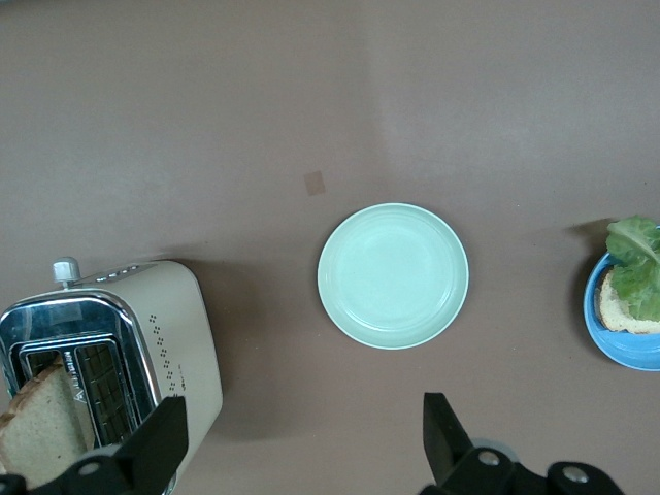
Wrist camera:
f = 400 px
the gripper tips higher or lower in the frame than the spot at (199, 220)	lower
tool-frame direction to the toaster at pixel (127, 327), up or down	down
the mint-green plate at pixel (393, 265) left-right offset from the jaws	3.6 in right
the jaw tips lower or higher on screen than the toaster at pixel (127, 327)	lower
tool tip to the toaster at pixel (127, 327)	11.7 in
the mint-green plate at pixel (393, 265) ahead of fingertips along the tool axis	15.0 in
